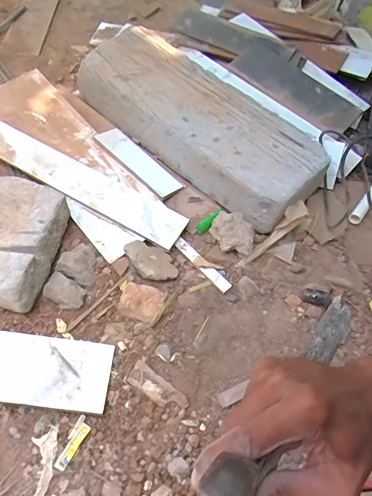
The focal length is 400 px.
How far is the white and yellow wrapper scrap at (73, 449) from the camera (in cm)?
52.0
